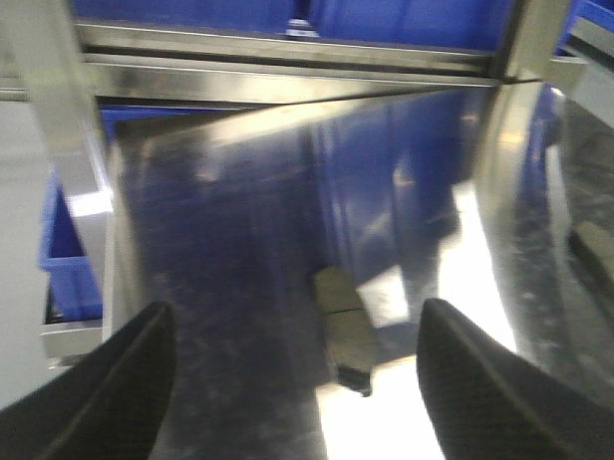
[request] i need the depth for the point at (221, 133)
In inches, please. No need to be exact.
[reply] Around 22 in.
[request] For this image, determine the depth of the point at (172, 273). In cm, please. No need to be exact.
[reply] Its depth is about 41 cm.
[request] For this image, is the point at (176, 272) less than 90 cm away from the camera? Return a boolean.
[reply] true
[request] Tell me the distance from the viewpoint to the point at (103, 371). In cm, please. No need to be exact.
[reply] That's 8 cm.
